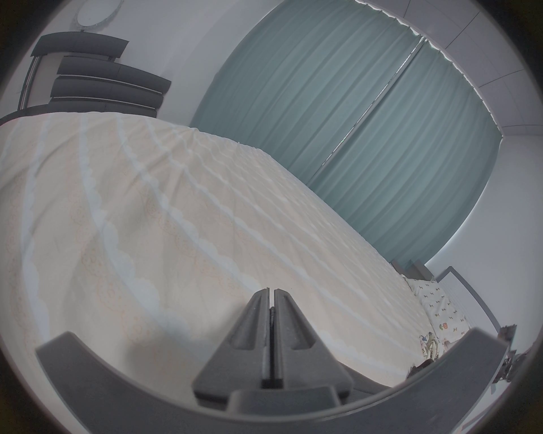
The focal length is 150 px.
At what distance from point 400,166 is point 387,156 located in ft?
0.524

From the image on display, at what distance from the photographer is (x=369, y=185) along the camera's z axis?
3.868 feet

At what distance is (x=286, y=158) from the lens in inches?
53.97

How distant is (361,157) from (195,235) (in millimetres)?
1448

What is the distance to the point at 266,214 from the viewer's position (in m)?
0.286

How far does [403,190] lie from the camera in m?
1.077

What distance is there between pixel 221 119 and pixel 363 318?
1.985m

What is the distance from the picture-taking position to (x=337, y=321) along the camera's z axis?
0.168 m

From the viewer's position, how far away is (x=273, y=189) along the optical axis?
1.455 feet

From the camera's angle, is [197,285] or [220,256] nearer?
[197,285]

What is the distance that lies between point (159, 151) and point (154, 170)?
0.231 ft

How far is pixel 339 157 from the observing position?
1.201m

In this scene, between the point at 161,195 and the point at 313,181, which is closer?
the point at 161,195

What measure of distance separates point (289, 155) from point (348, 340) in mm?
1431

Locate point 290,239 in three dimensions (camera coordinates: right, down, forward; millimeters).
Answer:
(35, 42, 266)

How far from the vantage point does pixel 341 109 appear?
1.071 m

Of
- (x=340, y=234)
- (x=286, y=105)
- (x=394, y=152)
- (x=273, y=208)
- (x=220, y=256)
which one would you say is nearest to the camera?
(x=220, y=256)

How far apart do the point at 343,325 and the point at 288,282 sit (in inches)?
4.29

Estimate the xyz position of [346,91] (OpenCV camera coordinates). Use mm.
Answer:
(699, -1161, 997)

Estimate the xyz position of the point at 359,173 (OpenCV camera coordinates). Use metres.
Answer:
(0.809, -0.400, 1.180)

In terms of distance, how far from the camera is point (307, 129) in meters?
1.229

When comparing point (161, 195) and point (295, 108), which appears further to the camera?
point (295, 108)

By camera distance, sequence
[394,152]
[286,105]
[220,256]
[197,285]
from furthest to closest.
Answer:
1. [286,105]
2. [394,152]
3. [220,256]
4. [197,285]
